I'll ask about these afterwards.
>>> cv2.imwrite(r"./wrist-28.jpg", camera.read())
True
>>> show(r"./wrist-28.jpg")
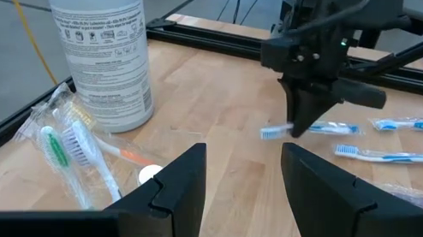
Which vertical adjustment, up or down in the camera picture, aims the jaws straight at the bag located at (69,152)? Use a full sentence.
In the wrist camera image, pointing straight at the bag located at (69,152) requires the gripper to move down.

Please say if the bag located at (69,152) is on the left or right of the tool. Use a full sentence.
Relative to my fingers, the bag located at (69,152) is on my left.

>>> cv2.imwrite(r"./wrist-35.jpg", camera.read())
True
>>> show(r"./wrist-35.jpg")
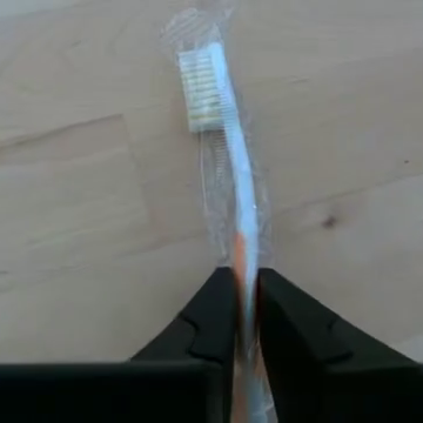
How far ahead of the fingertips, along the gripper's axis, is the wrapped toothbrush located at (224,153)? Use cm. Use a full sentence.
Ignoring sideways offset, the wrapped toothbrush located at (224,153) is ahead of the fingertips along the tool axis by 0.7 cm.

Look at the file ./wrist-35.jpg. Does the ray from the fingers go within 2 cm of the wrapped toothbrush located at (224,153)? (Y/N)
N

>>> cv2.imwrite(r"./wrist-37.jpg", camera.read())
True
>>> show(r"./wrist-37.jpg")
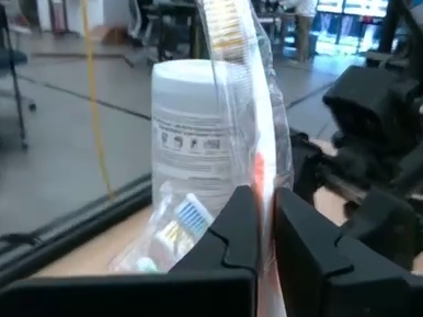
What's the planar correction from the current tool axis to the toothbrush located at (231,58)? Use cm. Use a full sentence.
Aiming the tool tip at the toothbrush located at (231,58) without moving forward requires 1.0 cm to the left and 3.8 cm up.

